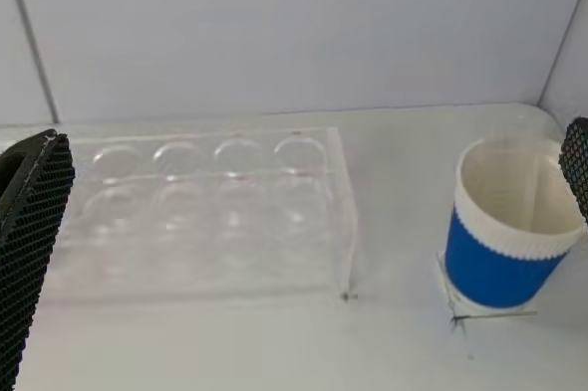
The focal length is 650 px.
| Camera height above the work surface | 0.349 meters |
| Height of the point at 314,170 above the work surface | 0.059 meters |
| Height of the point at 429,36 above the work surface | 0.068 meters |
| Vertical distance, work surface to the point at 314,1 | 0.101 meters |
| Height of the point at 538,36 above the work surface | 0.064 meters |
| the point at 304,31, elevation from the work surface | 0.077 meters |
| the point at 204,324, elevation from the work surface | 0.000 meters |
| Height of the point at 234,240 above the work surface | 0.023 meters |
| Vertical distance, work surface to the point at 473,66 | 0.038 meters |
